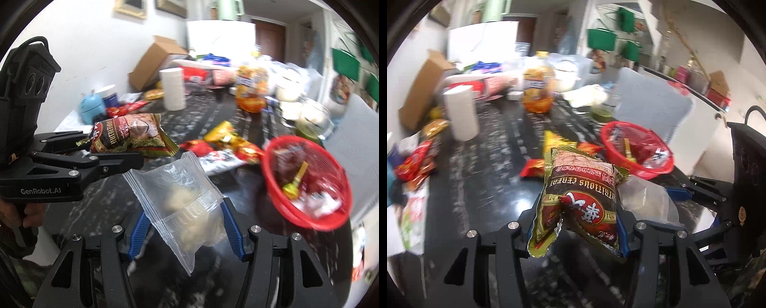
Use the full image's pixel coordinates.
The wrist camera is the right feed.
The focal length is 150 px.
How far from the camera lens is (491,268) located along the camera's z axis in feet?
0.401

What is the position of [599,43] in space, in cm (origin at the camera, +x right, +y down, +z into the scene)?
(32.7, -159.5, 149.4)

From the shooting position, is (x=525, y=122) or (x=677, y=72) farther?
(x=677, y=72)

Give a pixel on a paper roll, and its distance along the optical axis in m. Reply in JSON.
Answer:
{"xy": [460, 113], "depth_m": 0.241}

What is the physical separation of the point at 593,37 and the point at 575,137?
188.6 centimetres

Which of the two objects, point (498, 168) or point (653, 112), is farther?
point (653, 112)

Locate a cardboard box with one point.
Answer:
(423, 87)

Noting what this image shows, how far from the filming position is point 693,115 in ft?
3.595

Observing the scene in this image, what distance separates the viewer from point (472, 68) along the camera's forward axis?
413 mm

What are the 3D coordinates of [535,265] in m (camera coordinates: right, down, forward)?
(-0.051, 0.130, 0.143)

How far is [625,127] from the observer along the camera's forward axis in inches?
14.03

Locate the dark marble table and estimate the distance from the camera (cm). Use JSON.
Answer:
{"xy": [482, 180], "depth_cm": 21.9}

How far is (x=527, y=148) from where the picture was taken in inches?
12.00

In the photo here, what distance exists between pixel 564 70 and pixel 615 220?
60.9 cm

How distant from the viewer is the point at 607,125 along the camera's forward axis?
1.040 feet

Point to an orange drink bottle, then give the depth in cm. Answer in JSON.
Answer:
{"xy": [537, 92], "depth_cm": 38.9}

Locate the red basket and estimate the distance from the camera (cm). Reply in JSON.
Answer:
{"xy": [636, 149], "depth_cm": 31.6}

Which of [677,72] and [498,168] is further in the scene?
[677,72]

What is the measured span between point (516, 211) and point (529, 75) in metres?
0.366

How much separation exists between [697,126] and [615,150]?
4.965 ft

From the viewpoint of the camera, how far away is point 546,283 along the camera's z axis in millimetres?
127

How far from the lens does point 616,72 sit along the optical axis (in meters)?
2.014
